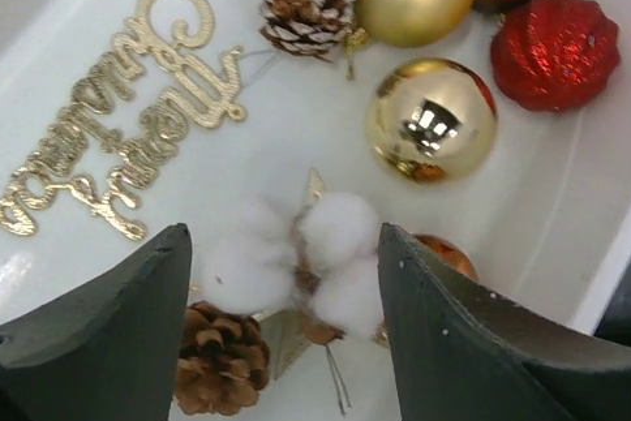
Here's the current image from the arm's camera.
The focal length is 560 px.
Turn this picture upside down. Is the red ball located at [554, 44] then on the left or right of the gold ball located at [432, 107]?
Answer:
Left.
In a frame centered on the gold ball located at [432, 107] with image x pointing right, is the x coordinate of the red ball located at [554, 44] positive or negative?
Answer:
Positive.
